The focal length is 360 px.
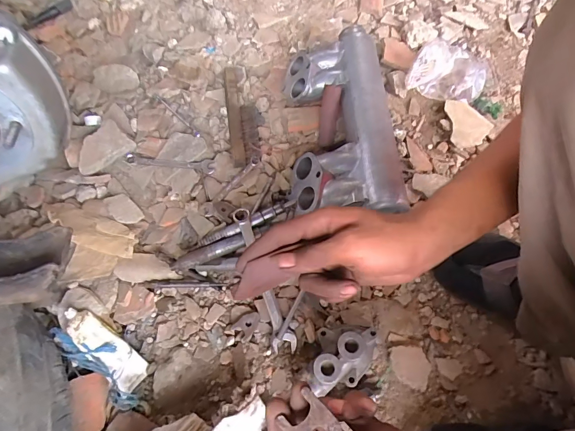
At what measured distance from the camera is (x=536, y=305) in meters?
0.353

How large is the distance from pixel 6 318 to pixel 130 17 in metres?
0.712

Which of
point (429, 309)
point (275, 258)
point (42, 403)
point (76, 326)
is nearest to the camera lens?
point (275, 258)

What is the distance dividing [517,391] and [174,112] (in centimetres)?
67.2

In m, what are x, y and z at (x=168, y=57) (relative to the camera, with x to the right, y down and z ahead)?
(-0.245, -0.325, 0.745)

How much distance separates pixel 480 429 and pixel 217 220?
426 millimetres

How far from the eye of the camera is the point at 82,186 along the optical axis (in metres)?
0.589

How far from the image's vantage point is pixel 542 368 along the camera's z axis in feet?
1.514

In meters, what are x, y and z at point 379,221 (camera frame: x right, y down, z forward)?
(0.071, 0.005, 0.282)

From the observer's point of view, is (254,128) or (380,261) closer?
(380,261)

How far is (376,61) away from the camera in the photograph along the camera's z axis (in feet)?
2.087

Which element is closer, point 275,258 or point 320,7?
point 275,258

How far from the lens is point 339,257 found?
10.87 inches

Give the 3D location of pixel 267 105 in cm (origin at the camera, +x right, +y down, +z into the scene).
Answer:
(-3.7, -20.4, 67.4)

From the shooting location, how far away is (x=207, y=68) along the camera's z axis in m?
0.734

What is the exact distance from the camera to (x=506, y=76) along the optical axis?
0.704m

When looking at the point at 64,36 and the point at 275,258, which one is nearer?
the point at 275,258

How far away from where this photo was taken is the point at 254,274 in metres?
0.299

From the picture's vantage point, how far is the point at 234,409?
39.7 cm

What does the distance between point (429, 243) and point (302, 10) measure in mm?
717

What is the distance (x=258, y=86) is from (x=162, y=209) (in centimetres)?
30.2

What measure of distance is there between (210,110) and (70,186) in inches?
10.69

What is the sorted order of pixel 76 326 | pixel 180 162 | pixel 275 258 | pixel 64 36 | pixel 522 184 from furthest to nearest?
1. pixel 64 36
2. pixel 180 162
3. pixel 76 326
4. pixel 275 258
5. pixel 522 184
